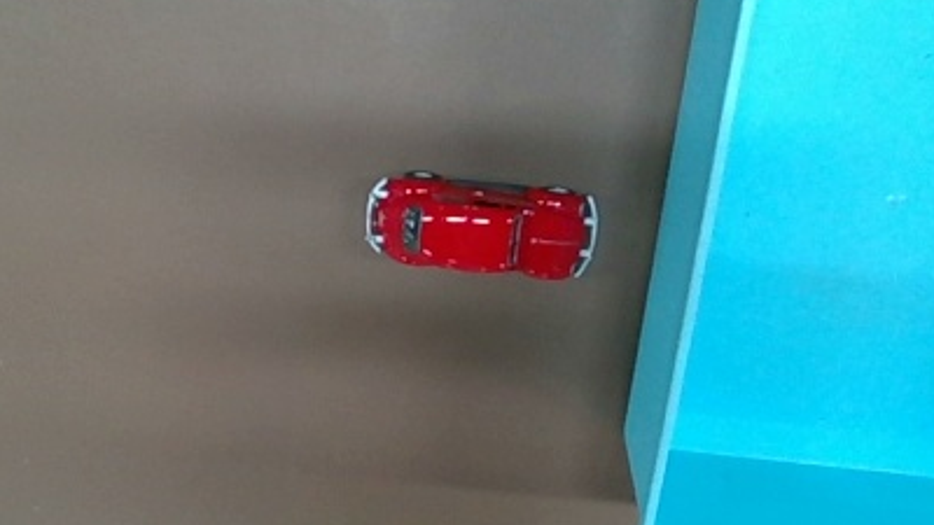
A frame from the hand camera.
(1) What length does the toy have? Measure in millimetres. Digits only.
Solution: 110
(2) How far away does the toy sit from the point where this was shot? Measure in millimetres. Digits only.
Solution: 431
